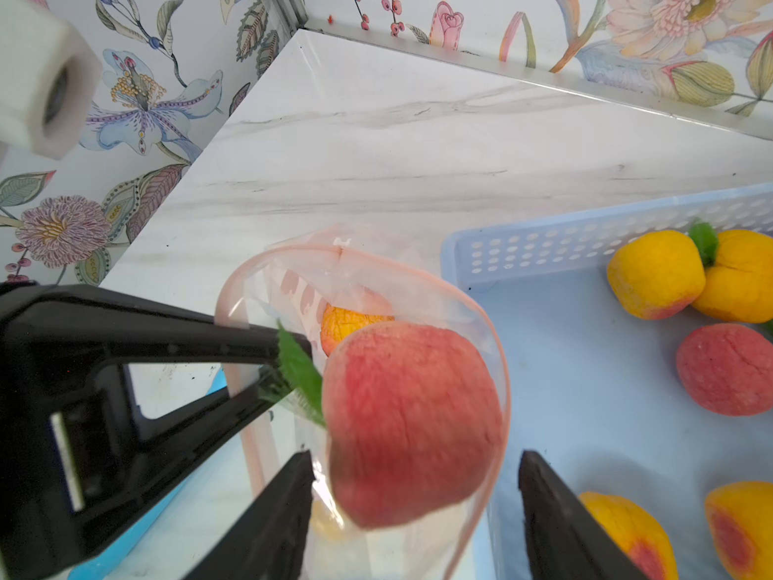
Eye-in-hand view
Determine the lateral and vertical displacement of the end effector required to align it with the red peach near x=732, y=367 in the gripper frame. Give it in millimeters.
The sideways and vertical offset from the gripper's axis to the red peach near x=732, y=367 is 212 millimeters right and 58 millimeters down.
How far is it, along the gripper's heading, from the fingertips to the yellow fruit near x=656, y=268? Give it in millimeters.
Moving straight along its axis, the tool tip reaches the level of the yellow fruit near x=656, y=268 after 162 millimeters.
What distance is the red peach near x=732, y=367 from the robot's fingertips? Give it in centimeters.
Straight-line range from the fingertips to the red peach near x=732, y=367: 24.8 centimeters.
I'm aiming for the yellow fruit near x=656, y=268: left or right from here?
To bring the tool in line with the yellow fruit near x=656, y=268, nudge it right.
